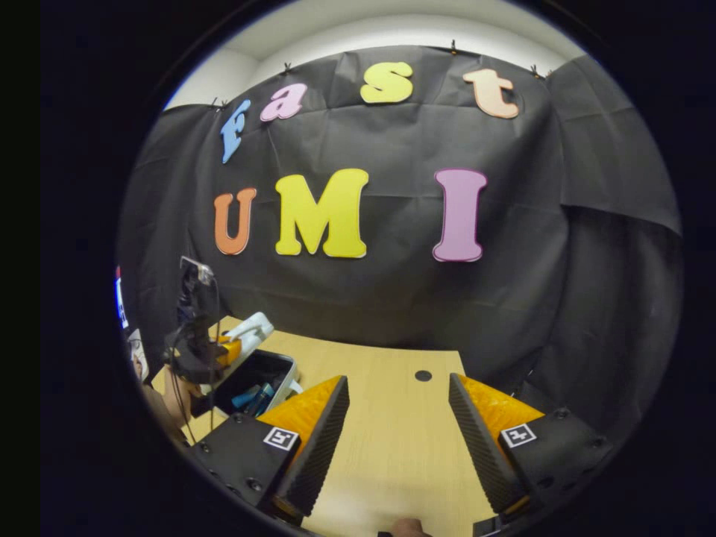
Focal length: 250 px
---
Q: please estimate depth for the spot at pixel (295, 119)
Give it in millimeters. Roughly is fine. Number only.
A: 739
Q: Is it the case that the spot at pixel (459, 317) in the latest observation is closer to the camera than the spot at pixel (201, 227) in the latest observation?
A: Yes.
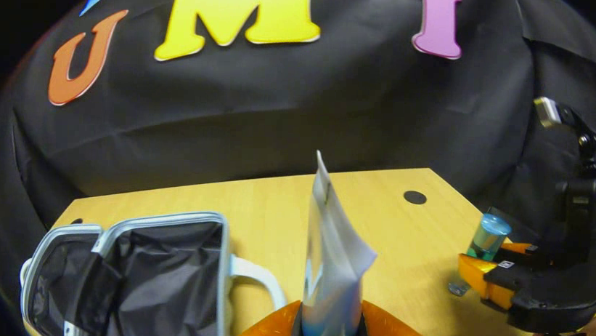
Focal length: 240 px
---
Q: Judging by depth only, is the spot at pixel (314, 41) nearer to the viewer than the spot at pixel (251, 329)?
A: No.
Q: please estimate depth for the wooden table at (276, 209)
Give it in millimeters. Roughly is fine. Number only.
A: 438
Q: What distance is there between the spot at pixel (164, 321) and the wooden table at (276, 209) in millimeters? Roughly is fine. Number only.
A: 304
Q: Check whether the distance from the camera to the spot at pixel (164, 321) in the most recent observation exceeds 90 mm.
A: Yes.
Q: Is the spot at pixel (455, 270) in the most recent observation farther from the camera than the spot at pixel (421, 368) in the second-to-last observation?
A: No.
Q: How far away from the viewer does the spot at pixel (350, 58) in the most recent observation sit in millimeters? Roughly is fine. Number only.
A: 442
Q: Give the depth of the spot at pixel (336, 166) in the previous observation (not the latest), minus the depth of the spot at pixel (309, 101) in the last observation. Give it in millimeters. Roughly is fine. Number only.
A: 250
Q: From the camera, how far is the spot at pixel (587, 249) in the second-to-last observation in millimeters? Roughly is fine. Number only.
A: 520
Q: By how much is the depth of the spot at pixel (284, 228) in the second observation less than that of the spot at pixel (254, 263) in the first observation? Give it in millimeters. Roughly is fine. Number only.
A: 520
